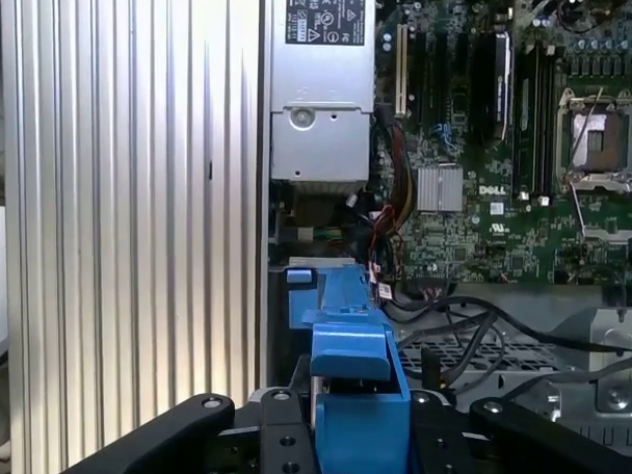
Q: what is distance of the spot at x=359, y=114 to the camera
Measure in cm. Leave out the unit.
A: 26.3
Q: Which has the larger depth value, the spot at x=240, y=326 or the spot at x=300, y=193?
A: spot at x=240, y=326
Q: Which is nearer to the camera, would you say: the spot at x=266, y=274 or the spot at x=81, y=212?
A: spot at x=266, y=274
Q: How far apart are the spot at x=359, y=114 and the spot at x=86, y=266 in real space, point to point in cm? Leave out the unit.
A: 33.0
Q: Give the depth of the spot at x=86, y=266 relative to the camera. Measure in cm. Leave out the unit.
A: 42.3
